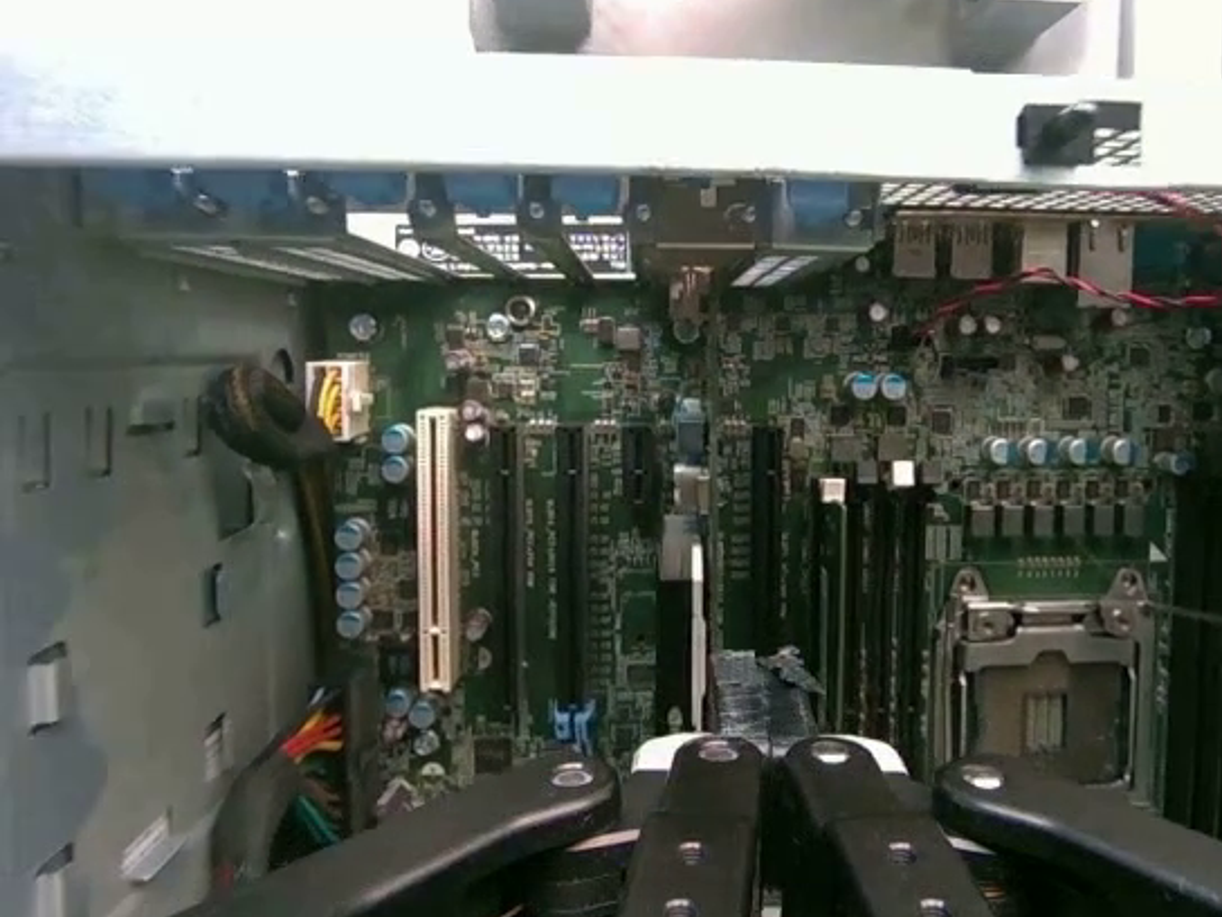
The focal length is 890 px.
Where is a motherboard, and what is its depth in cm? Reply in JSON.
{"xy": [895, 482], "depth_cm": 27.0}
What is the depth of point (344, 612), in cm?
27.4
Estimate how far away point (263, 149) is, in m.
0.126
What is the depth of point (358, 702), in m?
0.262
